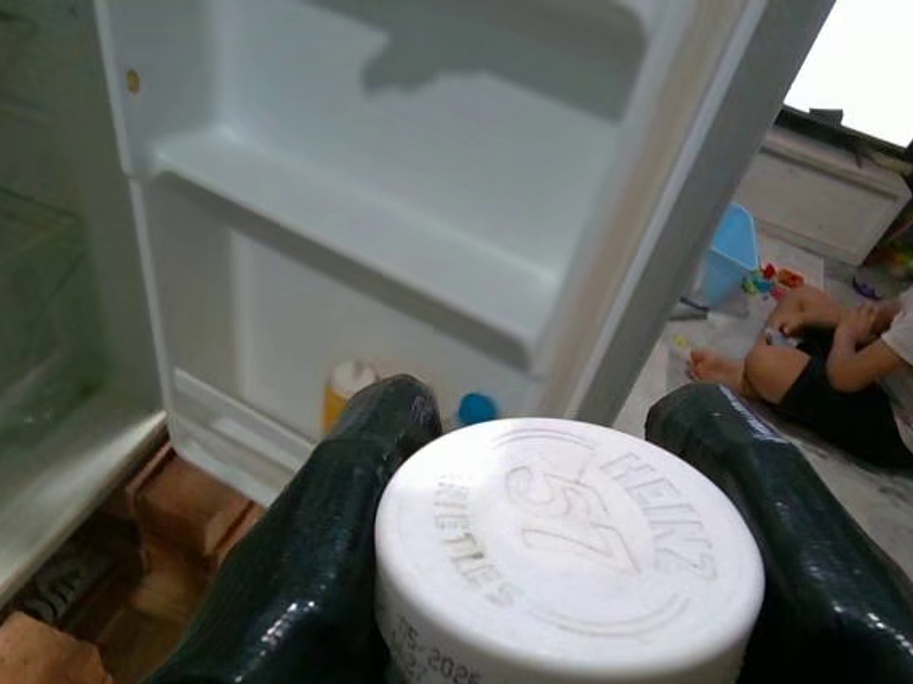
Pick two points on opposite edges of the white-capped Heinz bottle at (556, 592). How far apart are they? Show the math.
True size ~ 3.6 cm
Opposite edges: (376, 592), (765, 592)
Size in the image = 765 - 376 = 389 px
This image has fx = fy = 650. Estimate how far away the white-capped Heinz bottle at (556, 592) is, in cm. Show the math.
Distance = focal length * true size / size in the image = 650 * 3.6 / 389 = 6.0 cm
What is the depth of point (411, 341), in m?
0.510
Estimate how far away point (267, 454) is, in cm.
66.4
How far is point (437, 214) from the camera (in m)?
0.449
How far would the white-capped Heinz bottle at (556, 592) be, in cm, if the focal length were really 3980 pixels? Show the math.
Distance = focal length * true size / size in the image = 3980 * 3.6 / 389 = 36.8 cm
